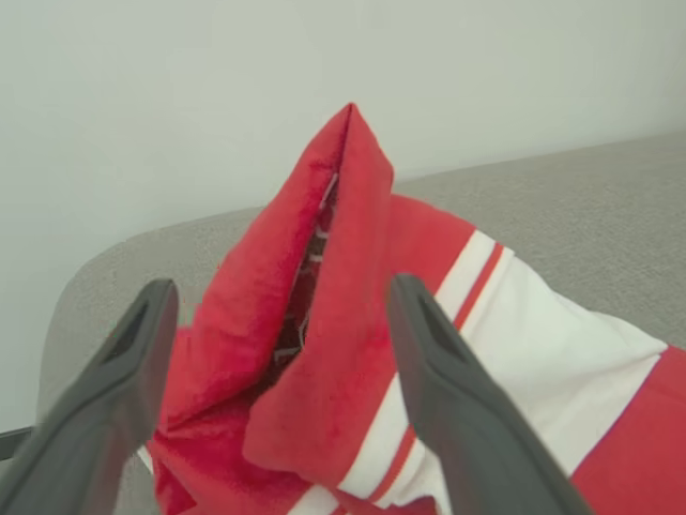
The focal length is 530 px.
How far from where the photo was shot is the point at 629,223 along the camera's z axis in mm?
375

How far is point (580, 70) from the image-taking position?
532mm

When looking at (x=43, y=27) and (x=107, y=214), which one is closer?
(x=43, y=27)

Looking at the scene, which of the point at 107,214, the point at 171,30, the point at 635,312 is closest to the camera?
the point at 635,312

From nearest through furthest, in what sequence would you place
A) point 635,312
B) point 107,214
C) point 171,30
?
point 635,312
point 171,30
point 107,214

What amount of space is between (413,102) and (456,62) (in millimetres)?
47

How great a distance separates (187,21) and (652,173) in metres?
0.366

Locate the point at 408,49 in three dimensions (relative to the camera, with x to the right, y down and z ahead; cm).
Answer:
(5.4, -17.5, 46.6)

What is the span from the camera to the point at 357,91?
1.559 feet

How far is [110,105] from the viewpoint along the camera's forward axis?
0.406m

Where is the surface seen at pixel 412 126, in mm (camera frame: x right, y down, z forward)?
(64, -122, 516)

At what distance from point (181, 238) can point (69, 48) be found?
0.175m

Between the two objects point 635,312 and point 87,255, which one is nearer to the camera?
point 635,312

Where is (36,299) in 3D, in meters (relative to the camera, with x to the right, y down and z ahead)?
(-0.307, 0.042, 0.494)

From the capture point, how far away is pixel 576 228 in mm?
366

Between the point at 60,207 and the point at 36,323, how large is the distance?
0.150 m

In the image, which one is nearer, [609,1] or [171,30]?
[171,30]

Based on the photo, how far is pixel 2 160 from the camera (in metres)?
0.400

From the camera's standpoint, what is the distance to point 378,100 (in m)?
0.486

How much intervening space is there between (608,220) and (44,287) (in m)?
0.483

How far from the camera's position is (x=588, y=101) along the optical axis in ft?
1.833

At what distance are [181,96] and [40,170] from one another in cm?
13.7

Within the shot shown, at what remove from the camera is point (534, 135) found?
568 mm
